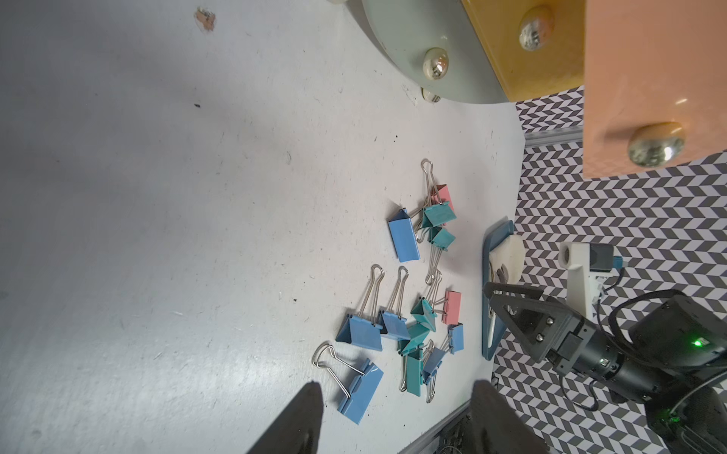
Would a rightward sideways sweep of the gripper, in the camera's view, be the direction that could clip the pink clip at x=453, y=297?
Yes.
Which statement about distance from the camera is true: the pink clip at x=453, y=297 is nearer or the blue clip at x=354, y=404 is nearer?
The blue clip is nearer.
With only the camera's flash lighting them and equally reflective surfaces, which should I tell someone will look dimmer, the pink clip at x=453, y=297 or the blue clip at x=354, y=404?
The pink clip.
